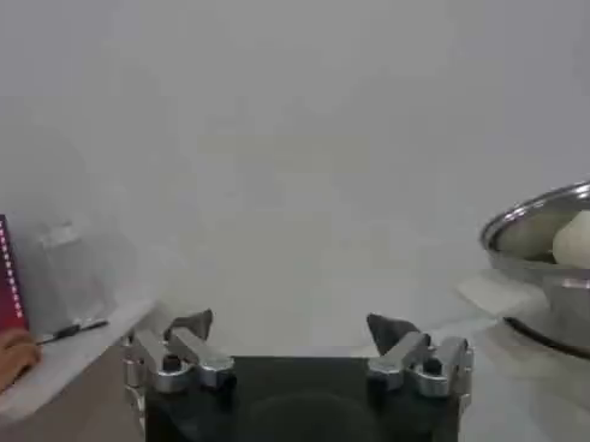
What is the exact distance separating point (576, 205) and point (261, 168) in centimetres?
46.1

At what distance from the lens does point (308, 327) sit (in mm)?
763

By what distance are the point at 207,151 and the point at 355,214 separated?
0.291 meters

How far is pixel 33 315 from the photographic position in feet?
2.650

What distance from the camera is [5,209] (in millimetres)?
777

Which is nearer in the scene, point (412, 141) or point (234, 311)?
point (412, 141)

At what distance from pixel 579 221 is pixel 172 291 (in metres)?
0.659

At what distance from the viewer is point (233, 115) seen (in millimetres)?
702

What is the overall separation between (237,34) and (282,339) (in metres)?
0.566

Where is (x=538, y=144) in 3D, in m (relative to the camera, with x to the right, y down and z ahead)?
(0.391, -0.123, 0.659)

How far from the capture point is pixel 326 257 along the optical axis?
733 mm

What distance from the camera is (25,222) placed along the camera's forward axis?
778 millimetres

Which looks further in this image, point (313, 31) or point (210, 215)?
point (210, 215)

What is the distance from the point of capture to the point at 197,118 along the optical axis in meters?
0.709

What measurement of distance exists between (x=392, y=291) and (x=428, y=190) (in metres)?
0.192

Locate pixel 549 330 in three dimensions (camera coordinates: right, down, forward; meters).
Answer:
(0.202, 0.088, 0.326)

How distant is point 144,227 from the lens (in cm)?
75.7

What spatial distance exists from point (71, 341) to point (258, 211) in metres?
0.391

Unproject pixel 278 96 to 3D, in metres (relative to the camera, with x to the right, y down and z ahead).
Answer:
(-0.030, -0.216, 0.688)

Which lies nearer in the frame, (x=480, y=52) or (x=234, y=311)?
(x=480, y=52)

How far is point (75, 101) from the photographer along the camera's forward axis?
72.5cm
